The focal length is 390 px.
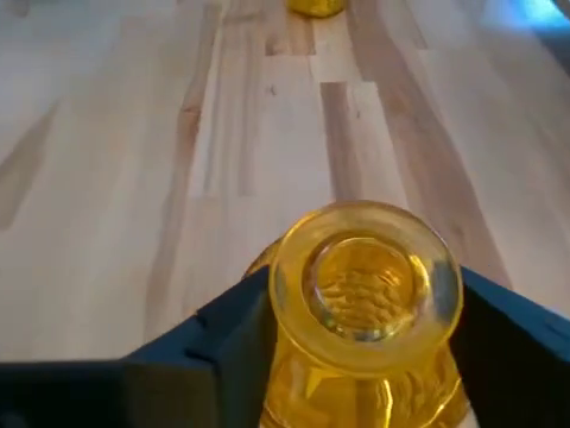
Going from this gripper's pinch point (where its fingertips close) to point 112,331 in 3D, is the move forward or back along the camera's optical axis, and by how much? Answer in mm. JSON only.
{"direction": "forward", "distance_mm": 81}

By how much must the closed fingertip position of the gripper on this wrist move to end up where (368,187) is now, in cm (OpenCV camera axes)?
(3.1, -3.5, 12.8)

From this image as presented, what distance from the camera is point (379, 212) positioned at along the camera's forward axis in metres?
0.090

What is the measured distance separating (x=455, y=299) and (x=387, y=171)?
0.168 meters

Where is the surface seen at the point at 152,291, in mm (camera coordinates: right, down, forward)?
(-66, 39, 200)

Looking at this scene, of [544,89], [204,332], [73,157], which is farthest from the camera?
[544,89]

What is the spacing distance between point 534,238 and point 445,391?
0.510ft

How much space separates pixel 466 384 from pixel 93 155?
0.256m

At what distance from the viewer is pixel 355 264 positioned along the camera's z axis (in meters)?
0.089

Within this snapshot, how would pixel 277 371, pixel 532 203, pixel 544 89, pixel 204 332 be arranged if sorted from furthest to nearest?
pixel 544 89 > pixel 532 203 > pixel 277 371 > pixel 204 332

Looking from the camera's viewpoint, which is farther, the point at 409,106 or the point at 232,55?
the point at 232,55

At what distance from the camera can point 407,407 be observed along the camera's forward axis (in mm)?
92

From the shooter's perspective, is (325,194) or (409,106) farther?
(409,106)

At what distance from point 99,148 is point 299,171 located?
135 millimetres

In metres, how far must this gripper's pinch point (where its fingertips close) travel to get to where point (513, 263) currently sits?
0.137

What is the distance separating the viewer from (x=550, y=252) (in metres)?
0.200

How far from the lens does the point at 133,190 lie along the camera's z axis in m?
0.242

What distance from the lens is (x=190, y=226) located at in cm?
22.3

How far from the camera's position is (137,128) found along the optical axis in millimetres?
277

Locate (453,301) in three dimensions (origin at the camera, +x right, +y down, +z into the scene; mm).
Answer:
(36, 19, 79)

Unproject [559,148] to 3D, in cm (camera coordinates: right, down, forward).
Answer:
(19.2, -4.6, 24.9)

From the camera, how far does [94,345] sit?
7.29 inches

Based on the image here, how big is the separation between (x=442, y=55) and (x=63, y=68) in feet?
1.032

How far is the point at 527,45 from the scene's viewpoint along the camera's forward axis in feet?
1.075

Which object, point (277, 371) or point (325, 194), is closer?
point (277, 371)

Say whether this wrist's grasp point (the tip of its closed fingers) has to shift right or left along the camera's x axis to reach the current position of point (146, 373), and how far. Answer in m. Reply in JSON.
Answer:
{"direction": "left", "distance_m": 0.037}

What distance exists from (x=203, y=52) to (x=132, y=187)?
0.152 m
